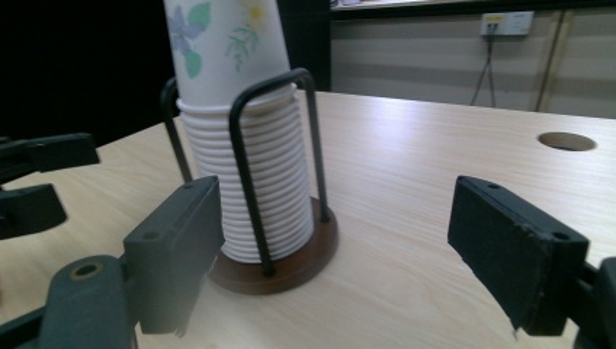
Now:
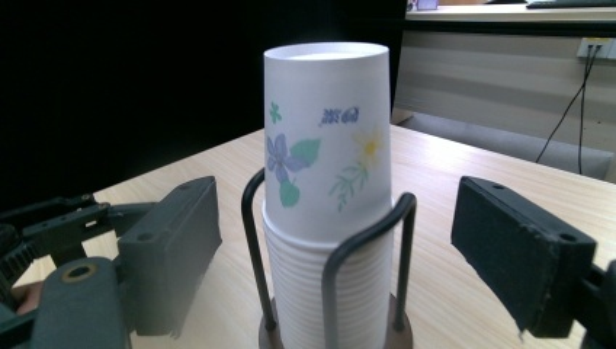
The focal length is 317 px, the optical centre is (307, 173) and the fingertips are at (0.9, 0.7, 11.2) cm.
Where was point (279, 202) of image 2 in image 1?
[187, 77]
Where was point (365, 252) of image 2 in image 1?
[268, 114]
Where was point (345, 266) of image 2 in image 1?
[246, 118]
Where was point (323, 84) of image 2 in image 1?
out of view
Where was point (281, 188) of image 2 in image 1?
[186, 61]
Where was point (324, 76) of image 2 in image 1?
out of view
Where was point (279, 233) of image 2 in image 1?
[191, 107]
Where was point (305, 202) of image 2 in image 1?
[207, 67]
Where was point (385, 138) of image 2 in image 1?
[269, 10]
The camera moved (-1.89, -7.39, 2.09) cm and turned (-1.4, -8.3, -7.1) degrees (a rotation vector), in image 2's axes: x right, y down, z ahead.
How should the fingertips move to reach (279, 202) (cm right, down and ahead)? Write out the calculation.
Match in image 1: (187, 77)
Lens distortion: small
Without the rotation = (187, 77) rotated by (1.4, 8.3, 7.1) degrees = (249, 62)
Parallax in y = 62 - 202 = -140 px
Pixels from centre = 62 - 173 = -111 px
Depth = (focal length × move down - pixels from centre × move ahead) / parallax = (317 × (-7.39) - (-111) × 2.09) / (-140) = (-2342.63 - (-231.99)) / (-140) = -2110.64 / (-140) = 15.1 cm
Right of the camera = (x - centre x) × depth / focal length = (279 - 307) × 15.1 / 317 = -1.3 cm
Down from the camera = (y - centre y) × depth / focal length = (202 - 173) × 15.1 / 317 = 1.4 cm
From the fingertips = (right, down, depth) - fingertips = (-1.3, 1.4, 15.1) - (0.9, 0.7, 11.2) = (-2.2, 0.7, 3.9) cm
Between the fingers? no
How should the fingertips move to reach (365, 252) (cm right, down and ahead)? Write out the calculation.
Match in image 1: (268, 114)
Lens distortion: small
Without the rotation = (268, 114) rotated by (1.4, 8.3, 7.1) degrees = (322, 105)
Parallax in y = 105 - 252 = -147 px
Pixels from centre = 105 - 173 = -68 px
Depth = (focal length × move down - pixels from centre × move ahead) / parallax = (317 × (-7.39) - (-68) × 2.09) / (-147) = (-2342.63 - (-142.12)) / (-147) = -2200.51 / (-147) = 15.0 cm
Right of the camera = (x - centre x) × depth / focal length = (365 - 307) × 15.0 / 317 = 2.7 cm
Down from the camera = (y - centre y) × depth / focal length = (252 - 173) × 15.0 / 317 = 3.7 cm
From the fingertips = (right, down, depth) - fingertips = (2.7, 3.7, 15.0) - (0.9, 0.7, 11.2) = (1.8, 3.0, 3.8) cm
Between the fingers? no
